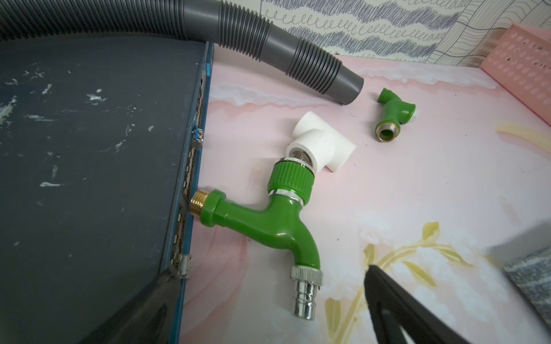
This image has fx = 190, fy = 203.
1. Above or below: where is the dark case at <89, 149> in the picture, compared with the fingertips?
In the picture, the dark case at <89, 149> is above the fingertips.
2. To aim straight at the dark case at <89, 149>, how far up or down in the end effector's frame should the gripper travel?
Relative to where the jaws point in the wrist view, the dark case at <89, 149> is 3.6 centimeters up.
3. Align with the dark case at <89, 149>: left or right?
With the gripper as reference, the dark case at <89, 149> sits to the left.
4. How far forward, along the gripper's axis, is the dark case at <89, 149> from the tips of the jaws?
Along the gripper's pointing direction, the dark case at <89, 149> lies ahead of the fingertips by 6.9 centimeters.
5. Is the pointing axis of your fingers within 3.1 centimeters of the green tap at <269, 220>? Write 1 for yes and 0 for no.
1
